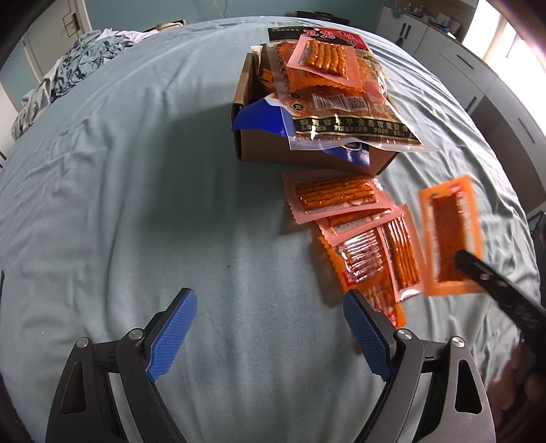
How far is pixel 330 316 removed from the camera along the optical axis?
0.17 m

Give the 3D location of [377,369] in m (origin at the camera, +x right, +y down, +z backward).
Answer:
(0.045, 0.058, -0.066)

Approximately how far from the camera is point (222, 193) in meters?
0.21

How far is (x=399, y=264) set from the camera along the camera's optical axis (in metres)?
0.20

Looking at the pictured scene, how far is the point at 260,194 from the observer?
8.37 inches

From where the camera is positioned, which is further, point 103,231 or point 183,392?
point 103,231

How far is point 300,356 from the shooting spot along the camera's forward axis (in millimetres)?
160

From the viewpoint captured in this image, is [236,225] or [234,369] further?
[236,225]

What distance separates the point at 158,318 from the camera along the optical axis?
0.09 meters

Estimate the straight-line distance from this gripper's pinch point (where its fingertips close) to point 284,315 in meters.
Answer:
0.06

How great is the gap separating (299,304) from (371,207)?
130mm

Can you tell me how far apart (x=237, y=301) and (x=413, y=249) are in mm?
200

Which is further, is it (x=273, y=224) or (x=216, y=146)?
(x=216, y=146)

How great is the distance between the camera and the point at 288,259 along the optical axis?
0.19 meters

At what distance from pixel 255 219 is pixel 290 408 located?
186 millimetres

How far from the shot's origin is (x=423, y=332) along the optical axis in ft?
0.56

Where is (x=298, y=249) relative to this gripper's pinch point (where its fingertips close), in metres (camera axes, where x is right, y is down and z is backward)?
(0.026, -0.019, -0.065)

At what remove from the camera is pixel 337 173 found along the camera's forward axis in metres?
0.23

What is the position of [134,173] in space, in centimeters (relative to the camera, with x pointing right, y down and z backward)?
(-16.8, -7.3, -21.4)

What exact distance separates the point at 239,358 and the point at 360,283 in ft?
0.43

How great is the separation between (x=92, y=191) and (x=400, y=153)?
439 millimetres

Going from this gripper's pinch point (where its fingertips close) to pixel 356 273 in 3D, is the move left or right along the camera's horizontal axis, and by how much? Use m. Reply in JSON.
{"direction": "right", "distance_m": 0.084}

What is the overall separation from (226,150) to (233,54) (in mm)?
321

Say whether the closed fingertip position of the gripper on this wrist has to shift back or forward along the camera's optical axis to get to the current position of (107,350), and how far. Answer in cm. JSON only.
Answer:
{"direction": "back", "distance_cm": 7.1}

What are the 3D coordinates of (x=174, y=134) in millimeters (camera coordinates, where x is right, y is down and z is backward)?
(-128, -132, -238)
